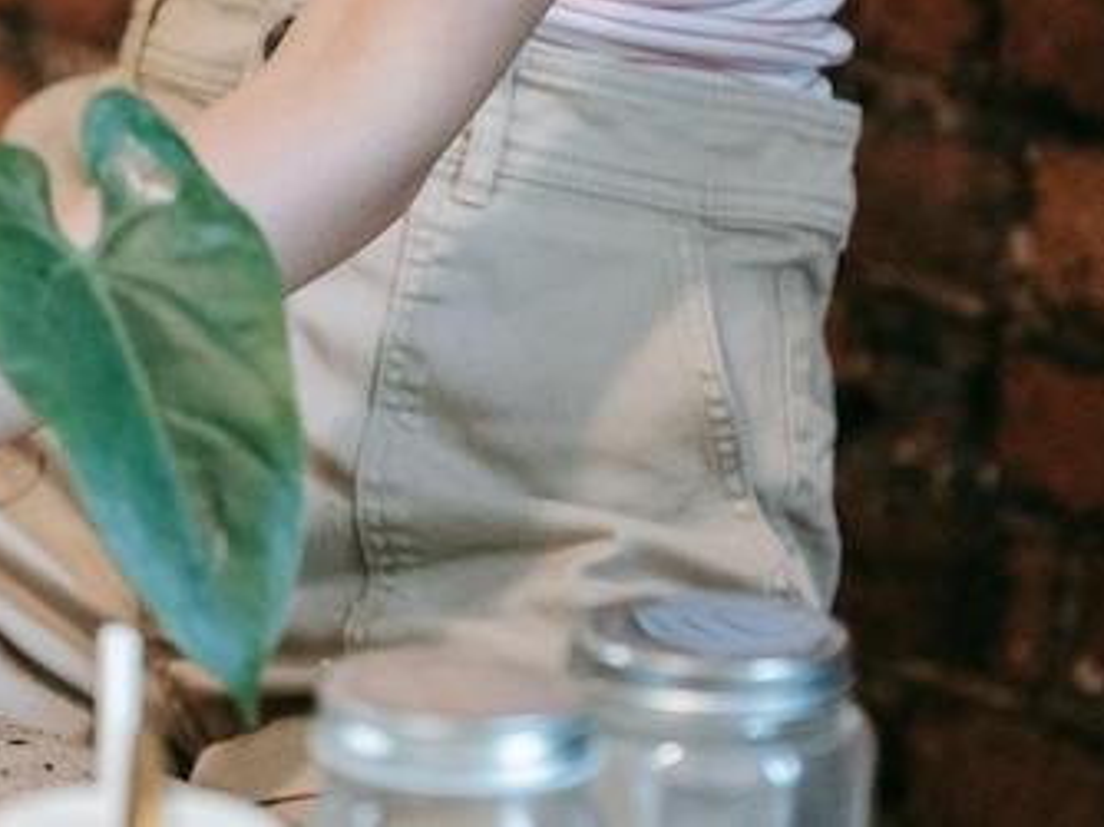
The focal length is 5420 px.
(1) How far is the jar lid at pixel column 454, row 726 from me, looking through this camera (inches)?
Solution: 61.4
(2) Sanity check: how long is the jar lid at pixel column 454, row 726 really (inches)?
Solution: 3.2
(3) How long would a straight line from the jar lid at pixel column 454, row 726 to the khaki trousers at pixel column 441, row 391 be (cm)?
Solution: 63.8
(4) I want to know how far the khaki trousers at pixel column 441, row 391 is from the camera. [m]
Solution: 2.190
